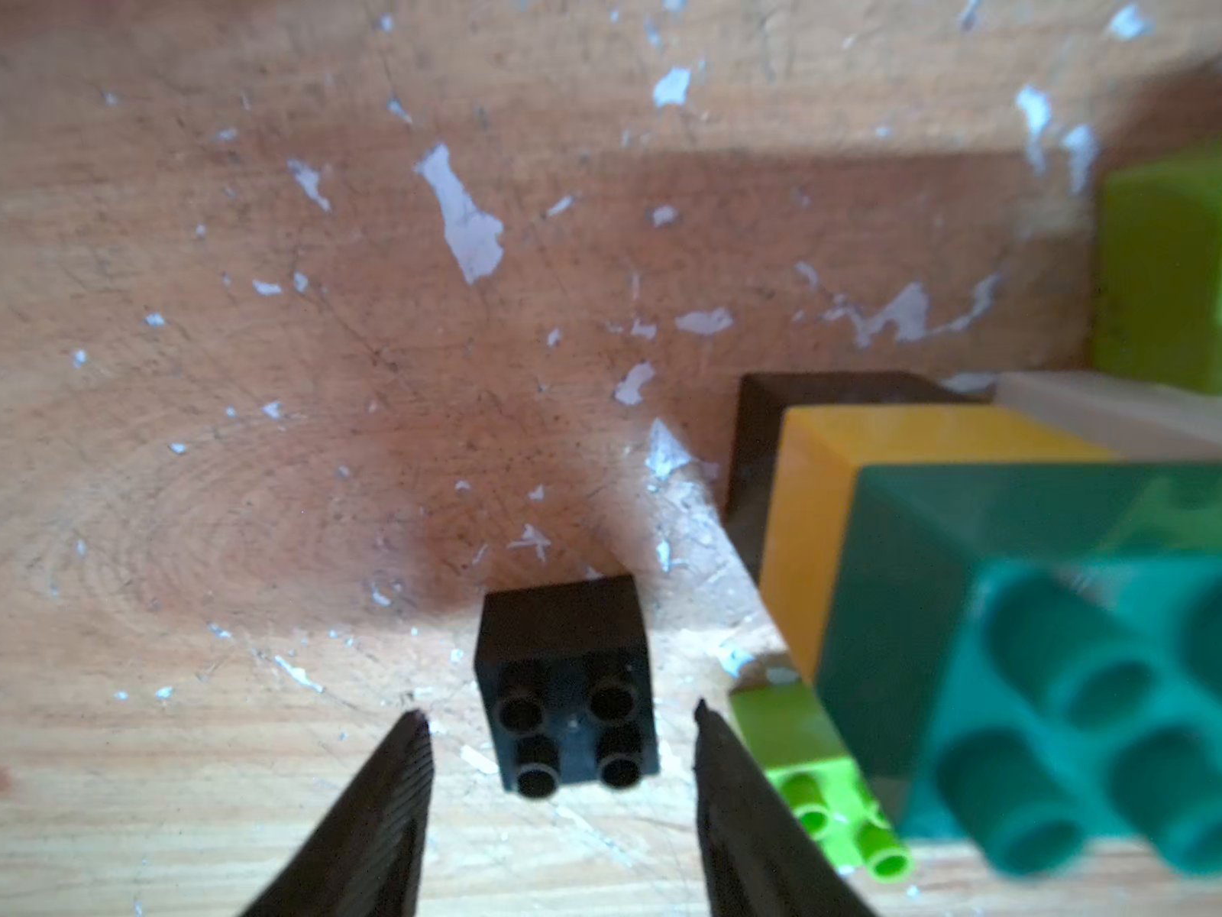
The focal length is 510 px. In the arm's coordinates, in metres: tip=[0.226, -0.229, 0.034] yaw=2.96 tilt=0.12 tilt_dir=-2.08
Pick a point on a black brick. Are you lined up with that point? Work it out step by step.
Black brick: at (567, 682)
Spot straight below the gripper: (554, 735)
Offset right in the image ≈ 0.002 m
Offset up in the image ≈ 0.011 m
Image right, in the arm's axes = (cos(yaw), sin(yaw)) = (cos(2.96), sin(2.96)) = (-0.984, 0.181)
Image up, in the arm's axes = (-sin(yaw), cos(yaw)) = (-0.181, -0.984)
Move = offset right × image right + offset up × image up = 0.002 × (-0.984, 0.181) + 0.011 × (-0.181, -0.984) = (-0.004, -0.010) m
Target = tip + move = (0.226, -0.229) + (-0.004, -0.010) = (0.222, -0.239) m
Length of the move = √((-0.004)² + (-0.010)²) = 0.011 m
Lined up (within 0.02 m)? 0.011 < 0.02, so yes
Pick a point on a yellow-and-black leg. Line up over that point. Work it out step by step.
Yellow-and-black leg: at (836, 491)
Spot straight below the gripper: (554, 735)
Offset right in the image ≈ 0.034 m
Offset up in the image ≈ 0.053 m
Image right, in the arm's axes = (cos(yaw), sin(yaw)) = (cos(2.96), sin(2.96)) = (-0.984, 0.181)
Image up, in the arm's axes = (-sin(yaw), cos(yaw)) = (-0.181, -0.984)
Move = offset right × image right + offset up × image up = 0.034 × (-0.984, 0.181) + 0.053 × (-0.181, -0.984) = (-0.043, -0.046) m
Target = tip + move = (0.226, -0.229) + (-0.043, -0.046) = (0.183, -0.275) m
Length of the move = √((-0.043)² + (-0.046)²) = 0.063 m
Lined up before the move (within 0.02 m)? 0.063 ≥ 0.02, so no
